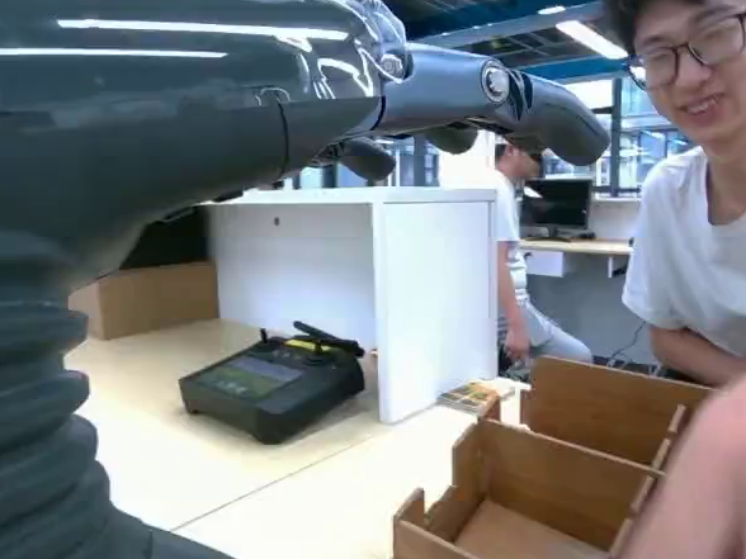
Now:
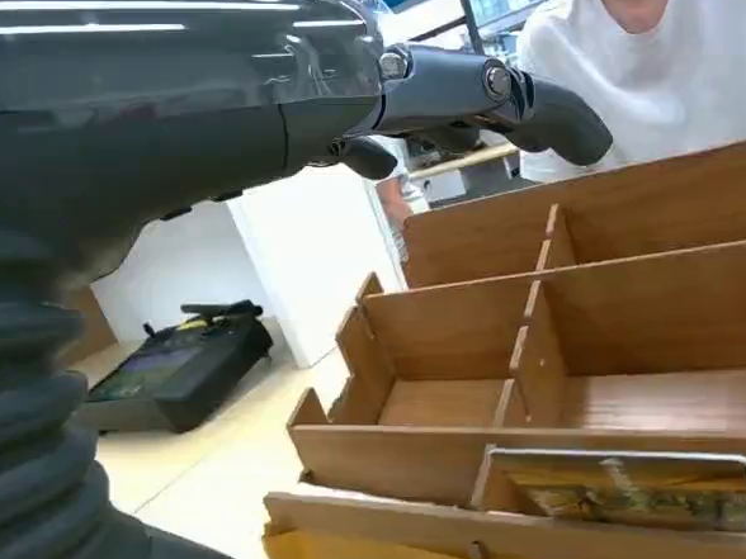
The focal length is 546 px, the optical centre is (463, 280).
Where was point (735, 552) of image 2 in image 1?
out of view
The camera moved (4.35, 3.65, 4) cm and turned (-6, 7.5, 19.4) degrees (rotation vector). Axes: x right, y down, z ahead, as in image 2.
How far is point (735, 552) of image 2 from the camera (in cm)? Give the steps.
Same point in image 1: out of view, so can't triangulate
Depth ≈ 12.9 cm
